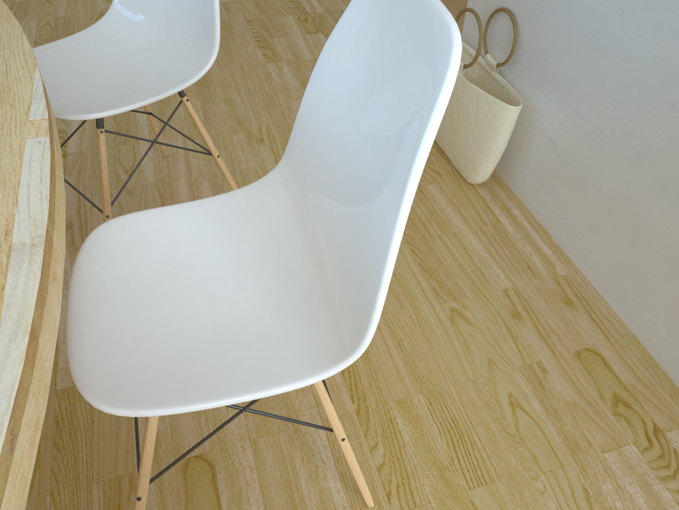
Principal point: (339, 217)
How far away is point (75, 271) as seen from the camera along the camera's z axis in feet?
2.95

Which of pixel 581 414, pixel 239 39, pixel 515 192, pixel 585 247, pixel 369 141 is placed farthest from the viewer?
pixel 239 39

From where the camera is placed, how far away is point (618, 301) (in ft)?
4.80

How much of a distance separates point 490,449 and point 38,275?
0.97 m

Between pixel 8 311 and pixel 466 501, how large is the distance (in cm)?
93

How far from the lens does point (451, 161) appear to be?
1.92 metres

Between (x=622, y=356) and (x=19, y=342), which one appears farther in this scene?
(x=622, y=356)

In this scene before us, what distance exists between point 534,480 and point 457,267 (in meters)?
0.58

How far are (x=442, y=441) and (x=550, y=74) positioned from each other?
0.98 m

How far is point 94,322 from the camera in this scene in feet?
2.74

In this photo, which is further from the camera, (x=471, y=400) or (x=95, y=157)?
(x=95, y=157)

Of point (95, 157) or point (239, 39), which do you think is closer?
point (95, 157)

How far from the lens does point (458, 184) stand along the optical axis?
6.09ft

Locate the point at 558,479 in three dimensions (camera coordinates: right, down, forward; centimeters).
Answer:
(43, 52, 116)

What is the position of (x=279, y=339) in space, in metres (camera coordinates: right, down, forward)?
(-0.09, 0.17, 0.83)

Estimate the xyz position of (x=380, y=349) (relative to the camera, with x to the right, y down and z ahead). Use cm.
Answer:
(10, 31, 138)

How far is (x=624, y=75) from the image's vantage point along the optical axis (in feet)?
4.31

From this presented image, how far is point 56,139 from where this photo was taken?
790 millimetres

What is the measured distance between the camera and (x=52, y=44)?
146cm

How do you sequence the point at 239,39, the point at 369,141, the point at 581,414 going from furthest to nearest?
the point at 239,39 → the point at 581,414 → the point at 369,141

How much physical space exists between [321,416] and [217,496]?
257 millimetres

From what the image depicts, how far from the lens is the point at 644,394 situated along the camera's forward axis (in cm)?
131

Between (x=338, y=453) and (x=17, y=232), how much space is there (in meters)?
0.82
